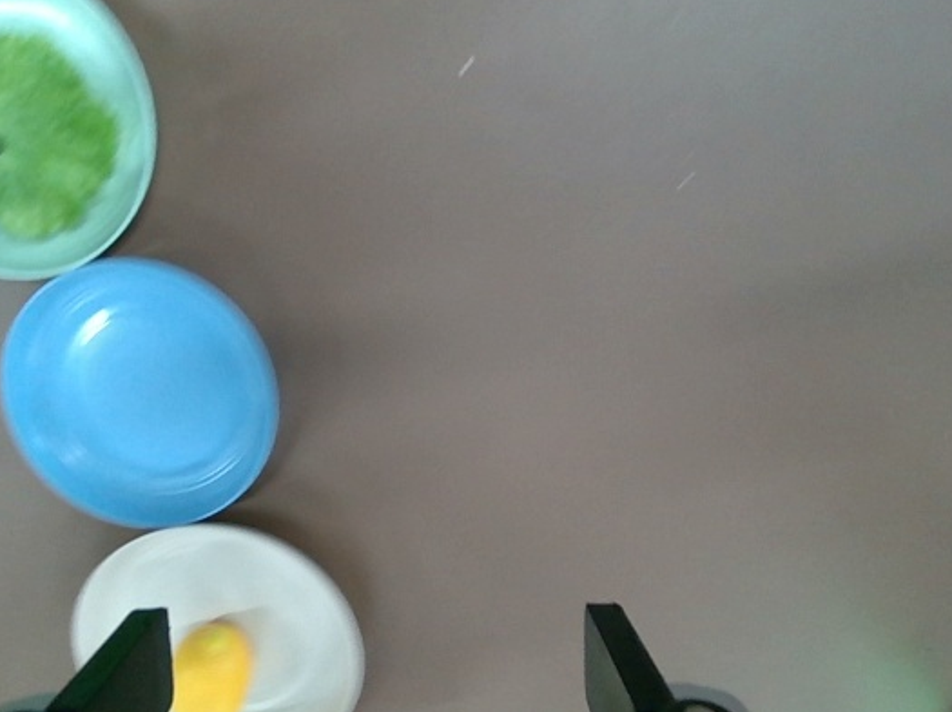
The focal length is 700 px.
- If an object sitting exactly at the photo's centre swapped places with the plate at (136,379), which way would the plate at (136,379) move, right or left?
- Right.
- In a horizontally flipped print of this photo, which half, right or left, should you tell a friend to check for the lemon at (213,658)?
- Right.
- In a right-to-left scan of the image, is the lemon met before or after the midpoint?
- After.
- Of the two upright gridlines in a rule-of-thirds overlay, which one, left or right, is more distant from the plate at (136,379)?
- Right.
